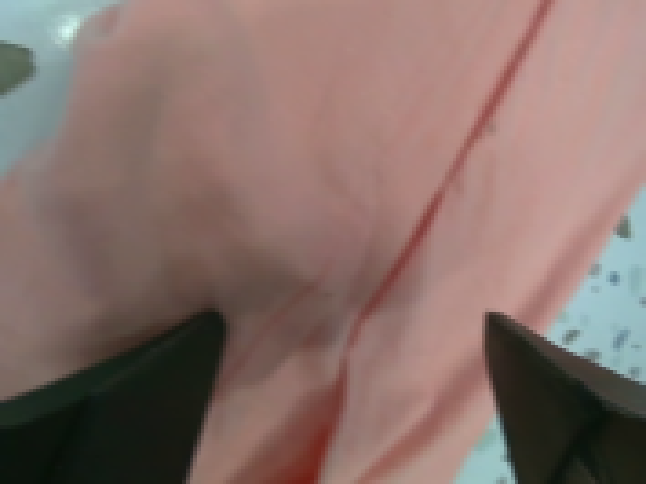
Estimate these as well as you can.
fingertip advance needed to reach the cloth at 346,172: 1.5 inches.
